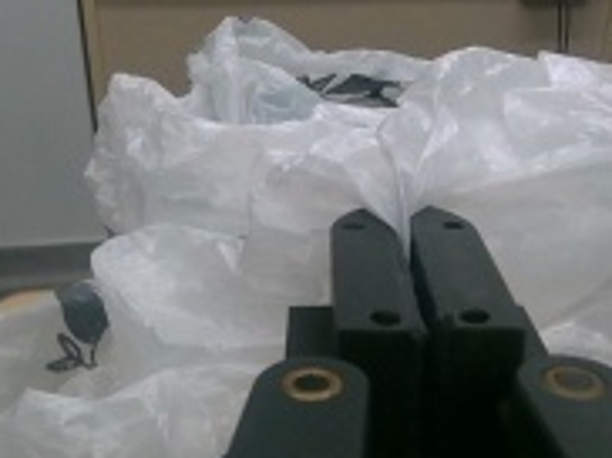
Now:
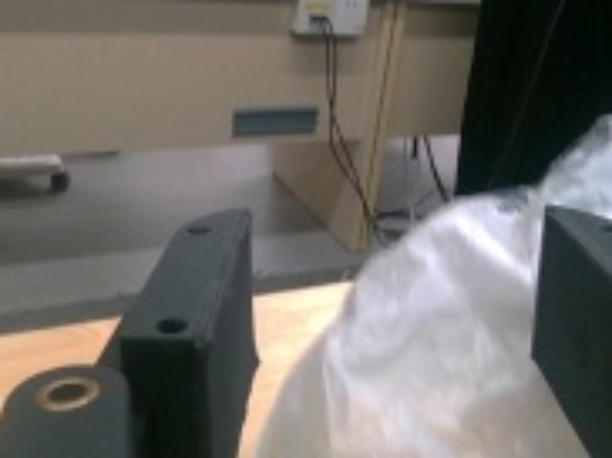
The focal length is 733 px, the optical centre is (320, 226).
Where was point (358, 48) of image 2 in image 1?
[589, 12]
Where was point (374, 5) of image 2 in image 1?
out of view
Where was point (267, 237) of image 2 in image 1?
hidden
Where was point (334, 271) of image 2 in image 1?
hidden
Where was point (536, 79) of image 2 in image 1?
out of view
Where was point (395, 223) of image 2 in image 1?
out of view
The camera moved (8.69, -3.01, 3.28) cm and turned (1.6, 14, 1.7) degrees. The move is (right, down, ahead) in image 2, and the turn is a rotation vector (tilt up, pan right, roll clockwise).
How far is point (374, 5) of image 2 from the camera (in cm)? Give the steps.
Same point in image 1: out of view, so can't triangulate
Depth ≈ 164.7 cm
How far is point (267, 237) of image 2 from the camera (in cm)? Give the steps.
Same point in image 1: hidden, so can't triangulate
Depth ≈ 196.9 cm
